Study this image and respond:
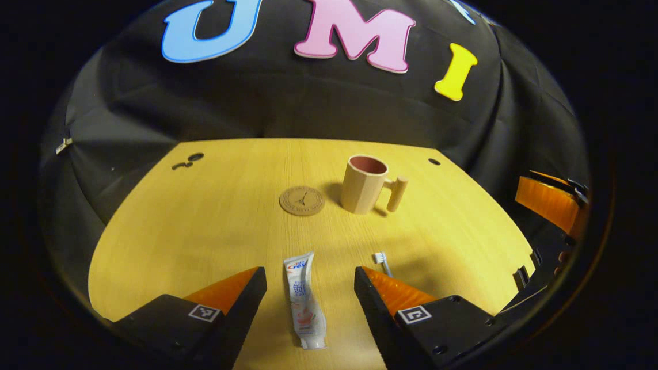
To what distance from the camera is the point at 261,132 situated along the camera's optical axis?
56.1 cm

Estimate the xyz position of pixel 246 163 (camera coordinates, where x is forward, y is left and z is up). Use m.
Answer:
(0.456, 0.219, 0.068)

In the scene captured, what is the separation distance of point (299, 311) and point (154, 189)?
0.454 m

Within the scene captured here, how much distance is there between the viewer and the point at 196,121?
45.1 centimetres

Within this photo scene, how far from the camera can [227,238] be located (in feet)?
0.846

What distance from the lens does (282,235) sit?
28.6 cm

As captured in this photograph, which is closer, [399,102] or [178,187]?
[178,187]

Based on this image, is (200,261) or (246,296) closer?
(246,296)

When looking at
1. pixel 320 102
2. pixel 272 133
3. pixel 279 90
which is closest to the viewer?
pixel 279 90

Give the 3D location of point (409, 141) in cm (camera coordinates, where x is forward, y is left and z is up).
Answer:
(69.4, -33.5, 20.2)

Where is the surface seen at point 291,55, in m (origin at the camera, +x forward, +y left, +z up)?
(0.371, 0.089, 0.395)

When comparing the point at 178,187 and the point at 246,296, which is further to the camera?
the point at 178,187

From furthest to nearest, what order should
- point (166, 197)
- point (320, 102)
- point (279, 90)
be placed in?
point (320, 102)
point (279, 90)
point (166, 197)

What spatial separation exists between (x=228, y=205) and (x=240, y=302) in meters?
0.287

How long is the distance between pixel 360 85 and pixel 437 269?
0.567 metres

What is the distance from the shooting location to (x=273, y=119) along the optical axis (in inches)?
21.12

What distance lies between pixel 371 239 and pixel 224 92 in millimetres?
568

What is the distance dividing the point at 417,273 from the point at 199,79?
724 millimetres

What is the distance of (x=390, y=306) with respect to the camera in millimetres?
80

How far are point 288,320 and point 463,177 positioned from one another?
767 mm

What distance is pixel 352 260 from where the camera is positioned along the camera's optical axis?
0.858ft

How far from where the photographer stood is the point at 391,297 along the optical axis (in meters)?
0.090

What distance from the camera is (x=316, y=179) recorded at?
43.6cm
